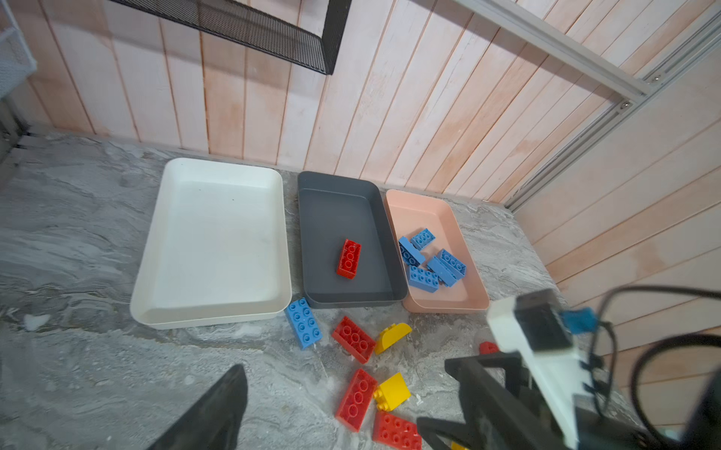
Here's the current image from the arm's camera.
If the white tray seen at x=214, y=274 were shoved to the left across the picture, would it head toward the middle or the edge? the edge
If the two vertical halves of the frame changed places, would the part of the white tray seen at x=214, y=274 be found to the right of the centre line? yes
